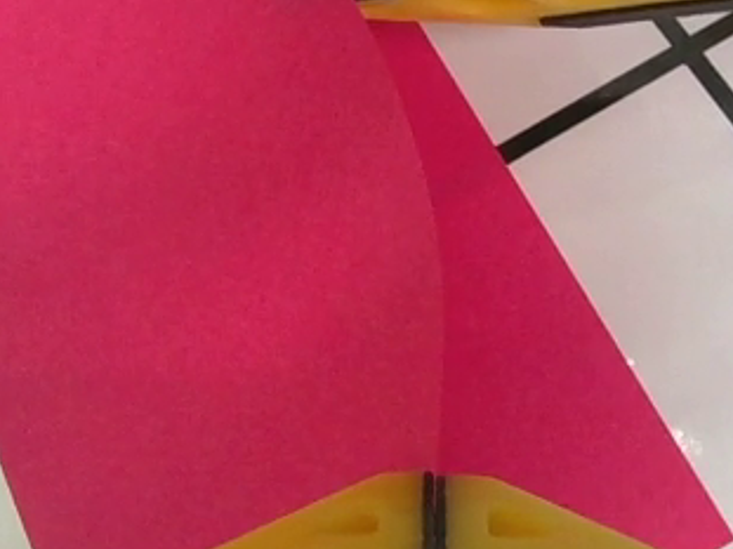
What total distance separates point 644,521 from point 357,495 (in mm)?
72

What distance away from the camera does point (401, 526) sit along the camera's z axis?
0.266 feet

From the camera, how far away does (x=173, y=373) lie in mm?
148

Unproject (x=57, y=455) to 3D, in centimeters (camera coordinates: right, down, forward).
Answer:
(-4.7, 2.8, 14.9)

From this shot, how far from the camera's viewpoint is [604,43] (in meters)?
0.162

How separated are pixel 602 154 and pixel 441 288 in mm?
36

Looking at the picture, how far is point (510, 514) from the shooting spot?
0.271ft

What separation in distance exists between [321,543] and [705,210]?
0.333 ft

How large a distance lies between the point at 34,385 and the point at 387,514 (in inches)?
3.45

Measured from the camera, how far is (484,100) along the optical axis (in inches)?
6.38

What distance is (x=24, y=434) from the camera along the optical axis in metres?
0.152

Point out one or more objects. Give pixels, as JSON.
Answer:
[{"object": "pink sheet", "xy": [166, 201]}]

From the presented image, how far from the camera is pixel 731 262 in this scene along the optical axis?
151 mm

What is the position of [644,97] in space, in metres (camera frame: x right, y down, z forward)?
(0.049, -0.031, 0.159)

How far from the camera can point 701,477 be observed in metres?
0.144
